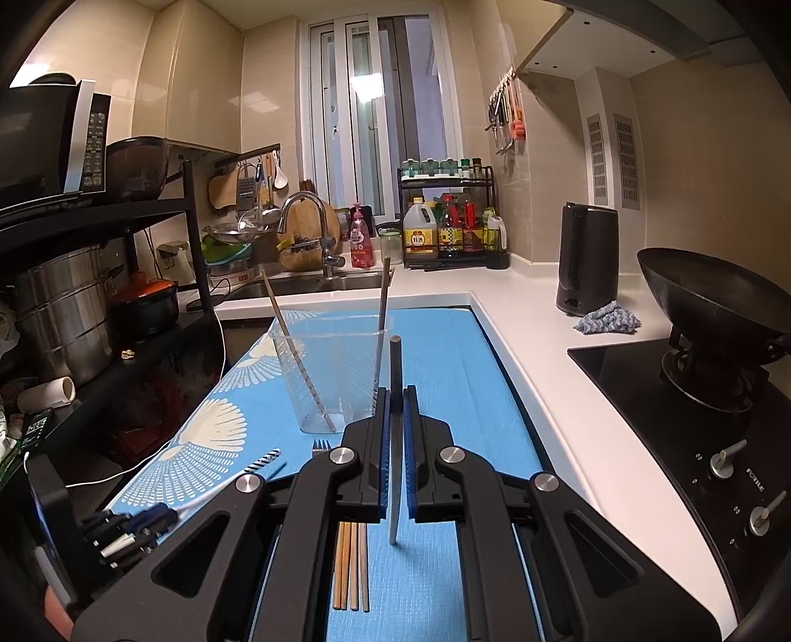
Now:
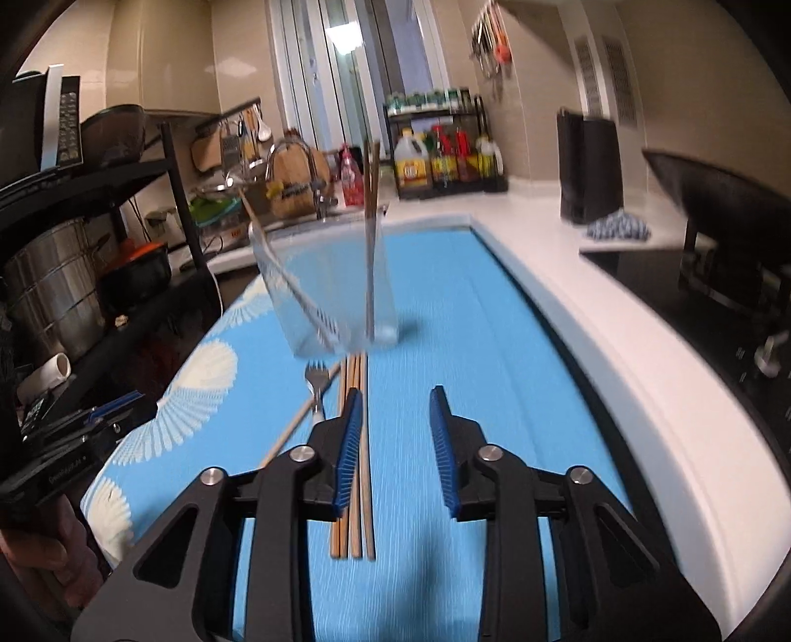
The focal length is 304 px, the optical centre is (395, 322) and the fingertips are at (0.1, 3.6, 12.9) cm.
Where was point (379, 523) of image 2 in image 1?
[373, 585]
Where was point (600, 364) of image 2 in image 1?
[566, 466]
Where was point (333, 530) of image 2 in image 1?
[336, 587]
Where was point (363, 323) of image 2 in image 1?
[368, 400]
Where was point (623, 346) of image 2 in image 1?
[588, 452]
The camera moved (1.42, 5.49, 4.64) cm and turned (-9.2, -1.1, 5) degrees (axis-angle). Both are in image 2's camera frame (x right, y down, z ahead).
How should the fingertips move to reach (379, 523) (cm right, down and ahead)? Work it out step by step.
In image 1: (373, 585)
Lens distortion: too large to triangulate
Estimated depth ≈ 17.9 cm
Right of the camera ≈ -1.1 cm
Down from the camera ≈ 14.1 cm
From the fingertips = (right, down, depth) - fingertips = (-1.1, 14.1, 17.9) - (0.1, 3.6, 12.9) = (-1.2, 10.5, 5.0) cm
Between the fingers? no
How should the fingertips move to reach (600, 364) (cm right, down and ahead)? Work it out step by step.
In image 1: (566, 466)
Lens distortion: too large to triangulate
Estimated depth ≈ 21.0 cm
Right of the camera ≈ 17.2 cm
Down from the camera ≈ 3.5 cm
From the fingertips = (right, down, depth) - fingertips = (17.2, 3.5, 21.0) - (0.1, 3.6, 12.9) = (17.1, -0.1, 8.1) cm
Between the fingers? no
